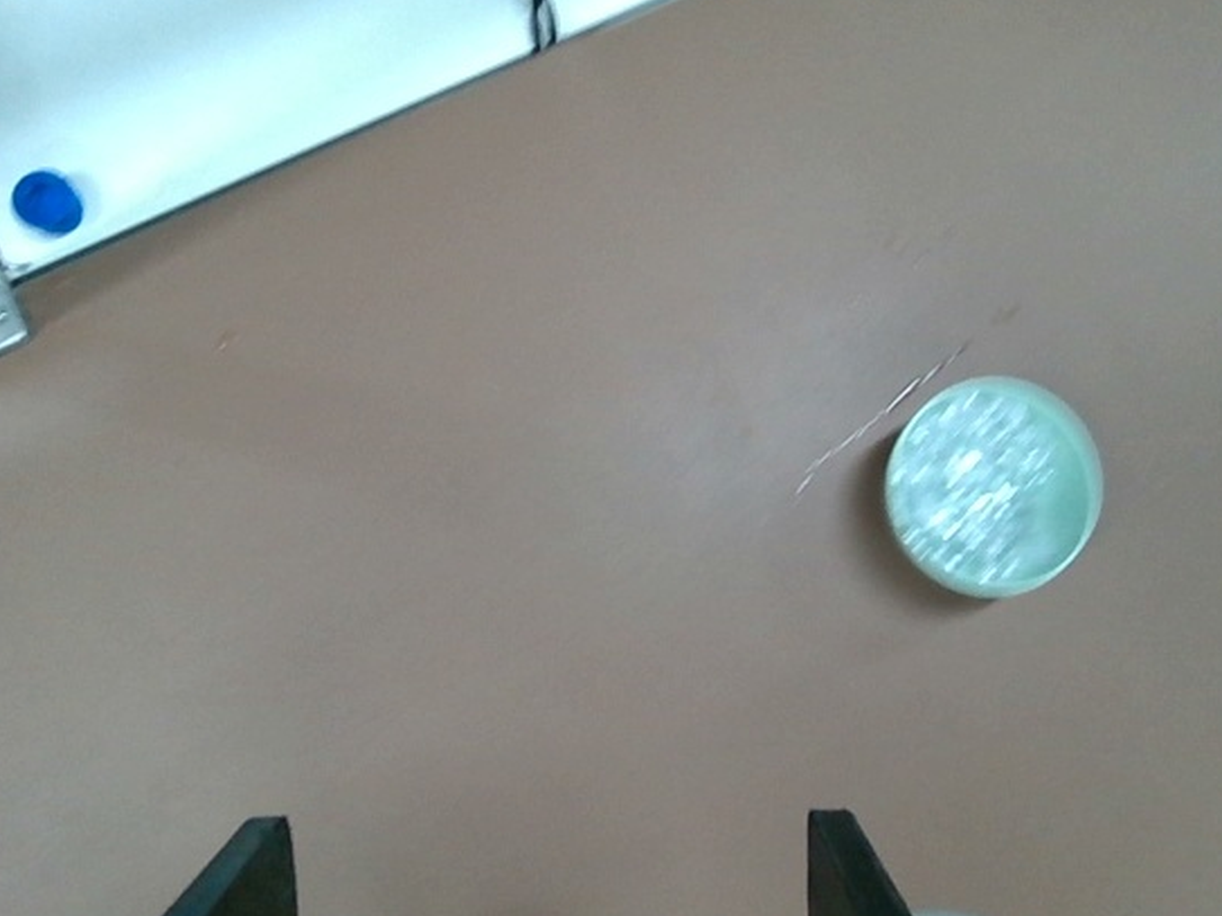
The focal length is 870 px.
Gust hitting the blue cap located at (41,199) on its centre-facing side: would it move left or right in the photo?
left
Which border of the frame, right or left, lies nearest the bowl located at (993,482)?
right
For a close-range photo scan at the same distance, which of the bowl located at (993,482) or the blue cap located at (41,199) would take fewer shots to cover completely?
the blue cap
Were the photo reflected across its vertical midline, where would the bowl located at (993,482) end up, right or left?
left
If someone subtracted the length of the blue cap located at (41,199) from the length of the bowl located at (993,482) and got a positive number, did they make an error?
no
